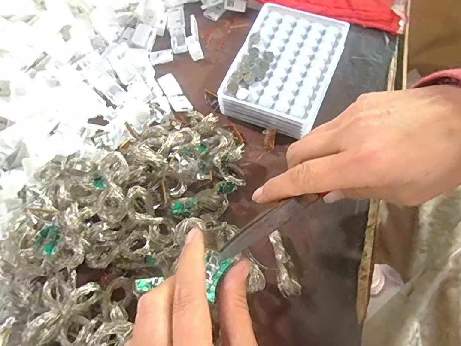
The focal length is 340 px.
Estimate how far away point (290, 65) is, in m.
0.33
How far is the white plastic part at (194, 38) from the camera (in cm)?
38.9
